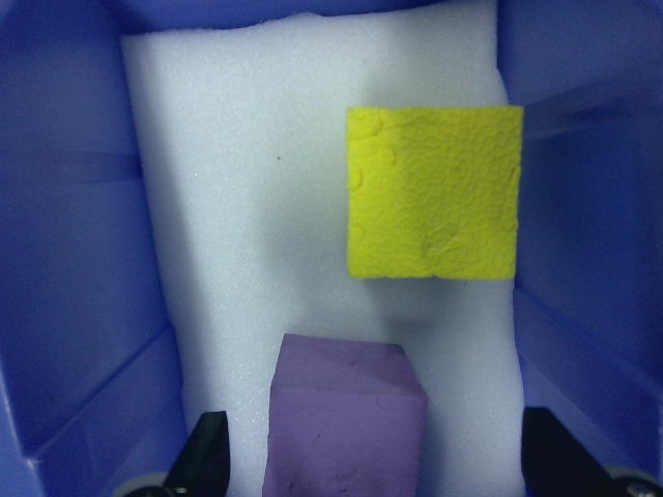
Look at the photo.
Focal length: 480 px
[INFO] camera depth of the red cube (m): no red cube in this image
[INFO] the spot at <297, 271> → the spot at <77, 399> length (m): 0.11
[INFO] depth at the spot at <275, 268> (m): 0.23
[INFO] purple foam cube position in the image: <347, 420>
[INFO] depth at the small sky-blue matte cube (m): no small sky-blue matte cube visible
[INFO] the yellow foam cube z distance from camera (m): 0.17
